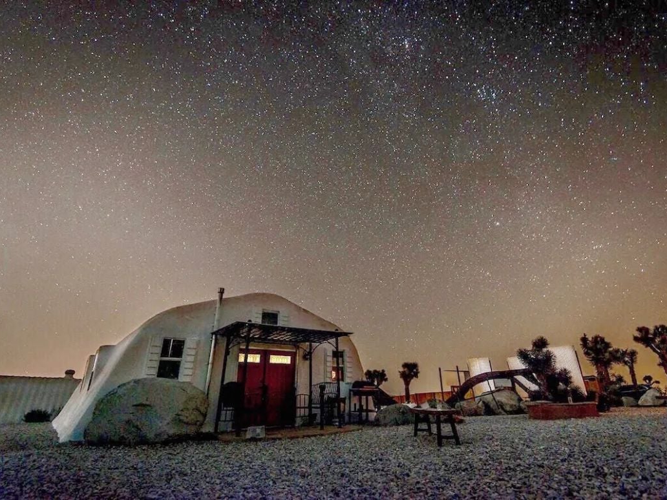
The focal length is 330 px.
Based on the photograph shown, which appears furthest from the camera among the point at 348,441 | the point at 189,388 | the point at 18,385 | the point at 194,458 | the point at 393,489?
the point at 18,385

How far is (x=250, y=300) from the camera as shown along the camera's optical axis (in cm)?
1524

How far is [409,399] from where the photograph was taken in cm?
3604

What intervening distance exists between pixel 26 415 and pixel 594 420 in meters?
27.7

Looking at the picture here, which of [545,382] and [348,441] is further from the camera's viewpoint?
[545,382]

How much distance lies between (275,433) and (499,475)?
8.37 m

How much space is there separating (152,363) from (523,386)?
2380 cm

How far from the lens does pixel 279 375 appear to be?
14.5 metres

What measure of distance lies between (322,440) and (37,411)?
1957 cm

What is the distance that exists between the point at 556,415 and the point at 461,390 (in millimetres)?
11951

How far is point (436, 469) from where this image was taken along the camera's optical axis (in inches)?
211

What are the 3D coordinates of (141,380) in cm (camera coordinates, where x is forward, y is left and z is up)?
(1071, 619, -429)

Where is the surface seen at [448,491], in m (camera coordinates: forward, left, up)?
(4.25, -1.52, -3.21)

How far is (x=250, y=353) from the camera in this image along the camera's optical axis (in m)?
14.2

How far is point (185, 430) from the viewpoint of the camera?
32.2 ft

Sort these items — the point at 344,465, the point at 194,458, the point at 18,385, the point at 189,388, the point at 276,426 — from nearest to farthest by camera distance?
the point at 344,465
the point at 194,458
the point at 189,388
the point at 276,426
the point at 18,385

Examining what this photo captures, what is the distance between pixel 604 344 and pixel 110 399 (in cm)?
4017

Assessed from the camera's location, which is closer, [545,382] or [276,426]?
[276,426]

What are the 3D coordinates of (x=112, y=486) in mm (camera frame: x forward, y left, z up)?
(4990, 3331, -3597)

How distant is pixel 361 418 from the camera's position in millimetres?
14675

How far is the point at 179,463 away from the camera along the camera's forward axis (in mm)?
6734

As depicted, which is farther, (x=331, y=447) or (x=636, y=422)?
(x=636, y=422)

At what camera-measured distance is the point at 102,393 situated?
38.3 feet
